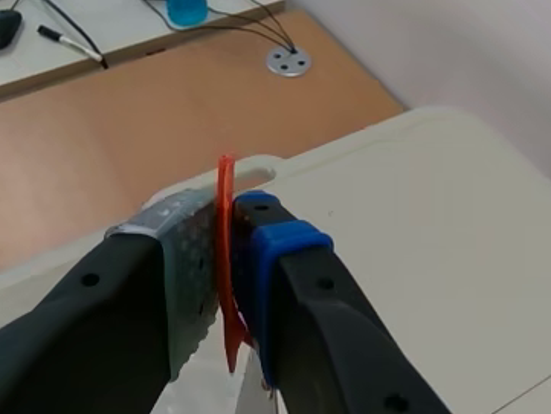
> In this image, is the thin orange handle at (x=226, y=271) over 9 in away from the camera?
nope
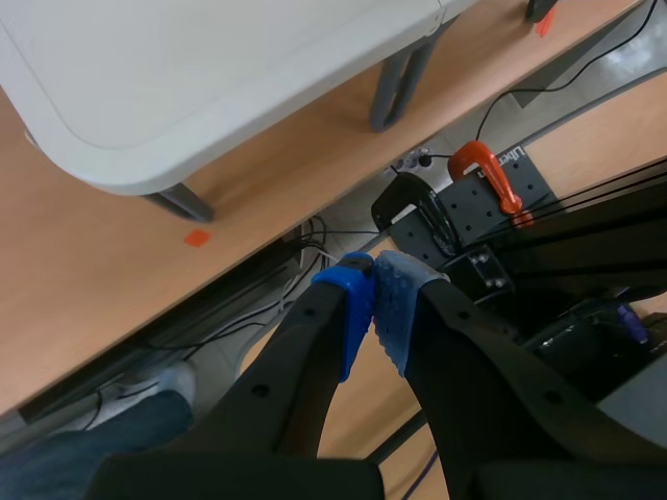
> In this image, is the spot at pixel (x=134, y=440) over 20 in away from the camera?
yep
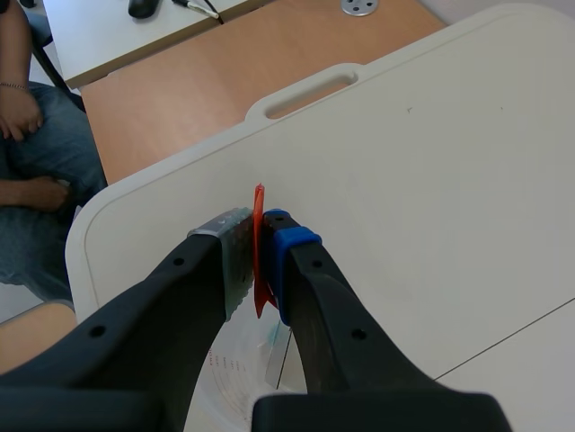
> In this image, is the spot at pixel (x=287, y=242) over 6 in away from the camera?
nope
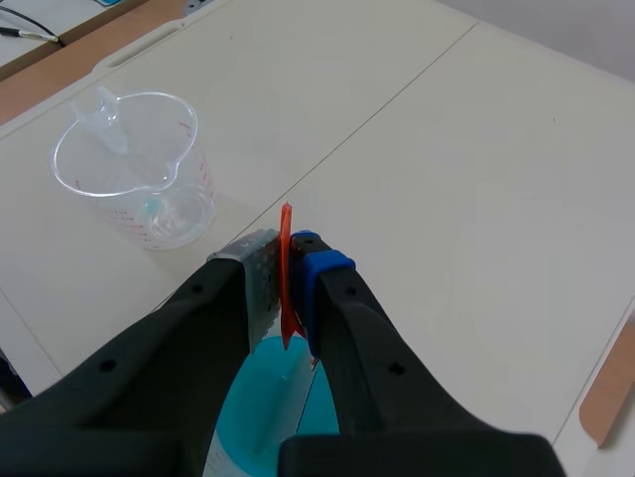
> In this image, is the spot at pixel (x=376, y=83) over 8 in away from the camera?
yep
